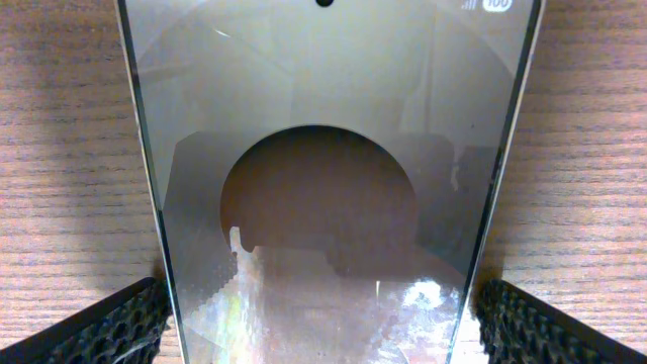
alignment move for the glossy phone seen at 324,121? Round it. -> 0.00 meters right, 0.05 meters up.
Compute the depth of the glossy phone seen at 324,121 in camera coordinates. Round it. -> 0.07 meters.
